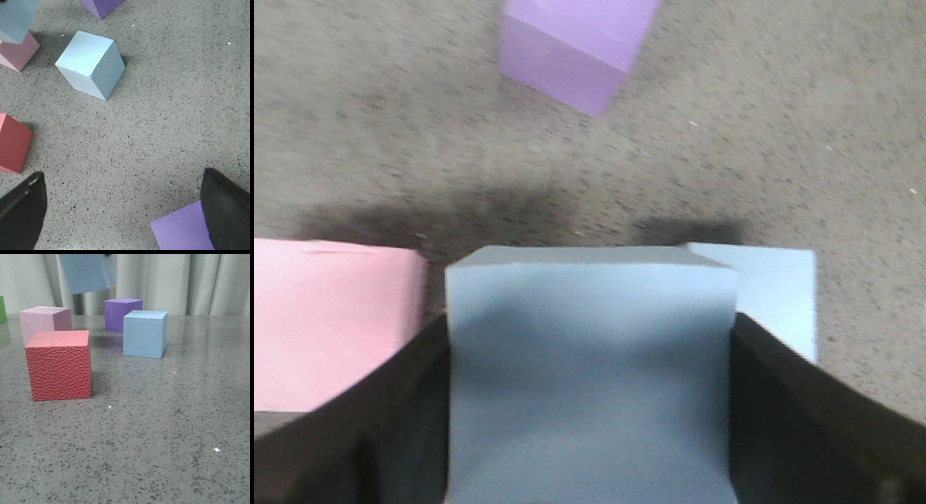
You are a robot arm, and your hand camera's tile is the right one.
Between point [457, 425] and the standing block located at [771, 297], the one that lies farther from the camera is the standing block located at [771, 297].
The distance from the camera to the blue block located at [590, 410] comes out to 10.3 centimeters.
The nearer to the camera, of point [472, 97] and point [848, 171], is point [472, 97].
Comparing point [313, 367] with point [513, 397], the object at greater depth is point [313, 367].
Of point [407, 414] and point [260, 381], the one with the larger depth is point [260, 381].
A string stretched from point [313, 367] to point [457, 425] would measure 10.8 centimeters.
